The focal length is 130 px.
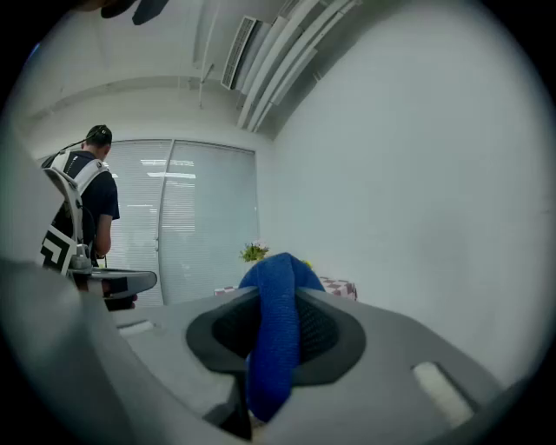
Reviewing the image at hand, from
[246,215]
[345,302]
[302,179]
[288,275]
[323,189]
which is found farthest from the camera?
[246,215]

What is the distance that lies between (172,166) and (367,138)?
154.7 cm

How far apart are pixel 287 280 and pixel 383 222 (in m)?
0.77

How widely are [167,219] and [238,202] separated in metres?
0.68

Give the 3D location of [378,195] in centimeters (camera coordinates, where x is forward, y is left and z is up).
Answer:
(62.5, -55.3, 15.0)

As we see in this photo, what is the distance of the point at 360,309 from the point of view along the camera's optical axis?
0.06 m

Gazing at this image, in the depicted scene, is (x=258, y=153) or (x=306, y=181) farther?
(x=258, y=153)

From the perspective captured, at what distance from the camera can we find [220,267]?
44.95 inches

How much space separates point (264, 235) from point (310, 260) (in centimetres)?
55.3

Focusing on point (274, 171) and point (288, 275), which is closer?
point (288, 275)

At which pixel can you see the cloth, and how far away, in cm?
(276, 330), 7.5 cm

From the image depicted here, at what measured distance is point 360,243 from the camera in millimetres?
731

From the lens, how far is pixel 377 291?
63.5 centimetres

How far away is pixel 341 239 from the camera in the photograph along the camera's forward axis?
0.84 m

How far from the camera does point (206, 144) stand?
1127 millimetres

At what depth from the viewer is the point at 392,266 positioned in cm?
56.9

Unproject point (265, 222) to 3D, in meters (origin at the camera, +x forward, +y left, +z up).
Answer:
(1.400, 0.155, -0.003)

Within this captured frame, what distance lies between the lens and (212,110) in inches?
46.05

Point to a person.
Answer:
(102, 198)
